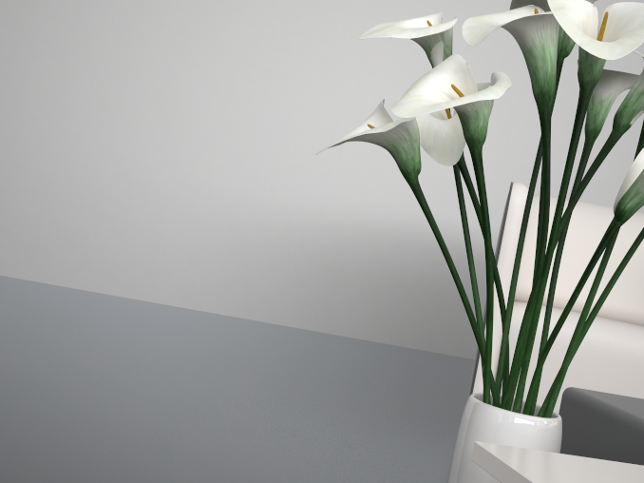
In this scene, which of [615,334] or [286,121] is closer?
[615,334]

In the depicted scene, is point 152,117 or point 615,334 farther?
point 152,117

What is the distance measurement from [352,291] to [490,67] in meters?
1.23

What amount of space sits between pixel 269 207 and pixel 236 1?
92 centimetres

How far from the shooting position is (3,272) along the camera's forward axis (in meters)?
3.49

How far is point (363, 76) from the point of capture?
12.3ft

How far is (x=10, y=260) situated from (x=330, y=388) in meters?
1.68

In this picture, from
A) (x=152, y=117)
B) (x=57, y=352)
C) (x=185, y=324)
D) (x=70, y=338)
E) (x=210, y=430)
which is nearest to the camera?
(x=210, y=430)

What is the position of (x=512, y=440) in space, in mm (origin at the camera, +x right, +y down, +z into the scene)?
(199, 207, 889)

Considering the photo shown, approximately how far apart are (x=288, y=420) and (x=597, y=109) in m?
1.28

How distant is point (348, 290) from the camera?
3799 mm

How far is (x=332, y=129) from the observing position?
12.3 feet

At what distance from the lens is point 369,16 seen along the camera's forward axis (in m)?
3.74

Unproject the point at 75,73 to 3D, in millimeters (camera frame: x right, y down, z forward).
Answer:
(-1040, -708, 3498)

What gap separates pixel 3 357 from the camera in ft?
6.71

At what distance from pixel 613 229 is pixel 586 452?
41cm

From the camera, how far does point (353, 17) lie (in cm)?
373

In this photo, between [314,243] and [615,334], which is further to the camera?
[314,243]

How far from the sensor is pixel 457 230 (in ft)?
12.8

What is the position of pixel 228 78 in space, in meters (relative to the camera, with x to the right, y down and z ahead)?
(-0.41, -0.71, 3.63)

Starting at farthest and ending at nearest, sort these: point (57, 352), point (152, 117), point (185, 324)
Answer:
point (152, 117), point (185, 324), point (57, 352)

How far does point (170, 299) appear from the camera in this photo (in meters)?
3.64

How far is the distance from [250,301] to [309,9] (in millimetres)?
1324
